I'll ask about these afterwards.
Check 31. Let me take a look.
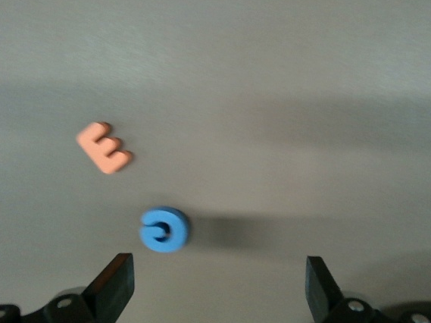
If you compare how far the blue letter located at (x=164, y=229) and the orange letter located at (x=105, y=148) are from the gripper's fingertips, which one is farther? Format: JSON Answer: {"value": "orange letter"}
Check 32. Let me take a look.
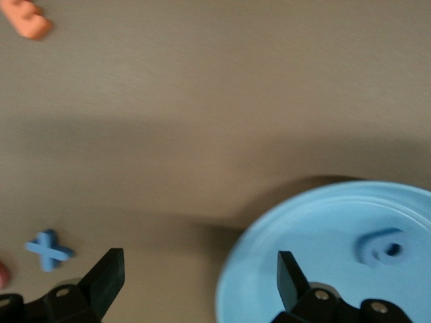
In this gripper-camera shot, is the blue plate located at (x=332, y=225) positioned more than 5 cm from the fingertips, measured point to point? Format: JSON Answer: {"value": true}
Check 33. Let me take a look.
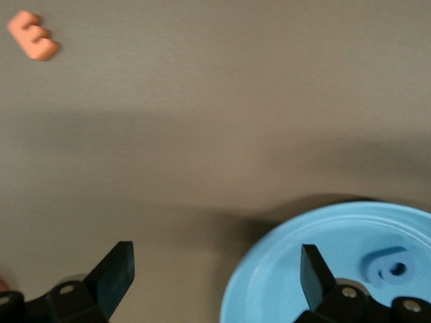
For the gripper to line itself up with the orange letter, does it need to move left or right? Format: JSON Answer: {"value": "left"}
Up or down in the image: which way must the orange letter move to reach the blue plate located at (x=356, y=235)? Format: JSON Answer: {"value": "down"}
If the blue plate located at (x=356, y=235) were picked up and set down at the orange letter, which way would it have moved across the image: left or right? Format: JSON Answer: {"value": "left"}
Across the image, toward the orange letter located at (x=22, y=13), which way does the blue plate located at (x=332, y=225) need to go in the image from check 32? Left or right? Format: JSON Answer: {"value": "left"}
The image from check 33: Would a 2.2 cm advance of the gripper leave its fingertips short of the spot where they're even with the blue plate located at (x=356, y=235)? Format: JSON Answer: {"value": true}
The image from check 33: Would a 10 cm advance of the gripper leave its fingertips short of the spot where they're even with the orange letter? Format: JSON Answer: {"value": false}
